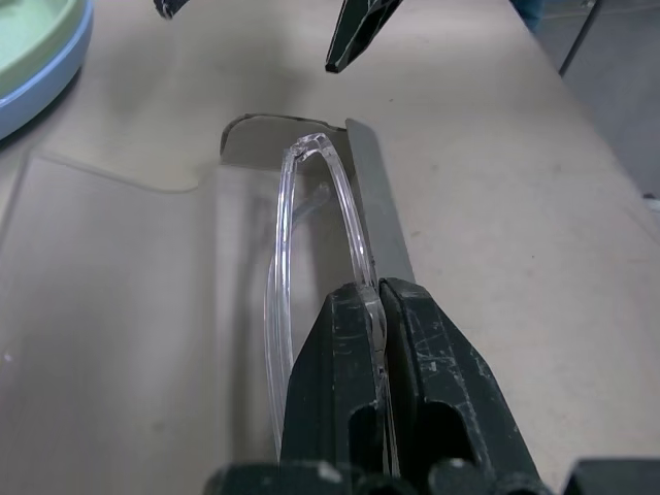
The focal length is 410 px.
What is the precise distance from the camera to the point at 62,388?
103mm

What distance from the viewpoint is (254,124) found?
14.2cm

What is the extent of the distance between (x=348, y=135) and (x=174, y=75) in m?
0.083

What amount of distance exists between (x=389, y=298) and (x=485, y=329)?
0.048 m

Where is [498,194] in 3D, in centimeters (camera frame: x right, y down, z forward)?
(5.9, -1.9, 14.2)

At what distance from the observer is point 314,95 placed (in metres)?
0.165

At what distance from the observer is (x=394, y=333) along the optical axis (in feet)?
0.236

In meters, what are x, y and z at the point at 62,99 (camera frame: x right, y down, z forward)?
(-0.106, -0.059, 0.158)

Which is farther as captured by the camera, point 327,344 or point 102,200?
point 102,200

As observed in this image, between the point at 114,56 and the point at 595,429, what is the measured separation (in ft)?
0.714

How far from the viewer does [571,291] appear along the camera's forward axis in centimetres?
12.3

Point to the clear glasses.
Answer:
[284,237]

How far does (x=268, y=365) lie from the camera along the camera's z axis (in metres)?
0.107

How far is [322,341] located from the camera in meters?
0.069

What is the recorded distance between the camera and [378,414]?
0.057 m

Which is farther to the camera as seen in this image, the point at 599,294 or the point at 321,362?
the point at 599,294

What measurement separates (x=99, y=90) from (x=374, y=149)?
0.114 meters

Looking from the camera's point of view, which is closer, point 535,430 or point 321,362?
point 321,362
